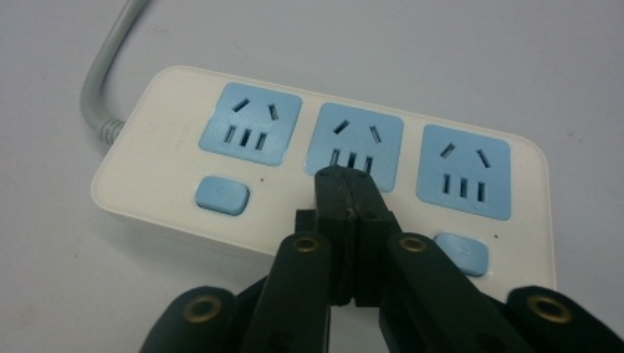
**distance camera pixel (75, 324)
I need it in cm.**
Pixel (75, 324) sits about 12.3 cm away.

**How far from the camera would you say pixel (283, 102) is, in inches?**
5.2 in or so.

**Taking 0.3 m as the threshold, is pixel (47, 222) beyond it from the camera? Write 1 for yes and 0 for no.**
0

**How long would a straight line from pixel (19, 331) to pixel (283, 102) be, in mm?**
Somewhere around 135 mm.

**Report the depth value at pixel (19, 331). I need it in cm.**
Depth: 12.2 cm.

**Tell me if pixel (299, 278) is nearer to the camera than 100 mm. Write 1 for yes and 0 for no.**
1

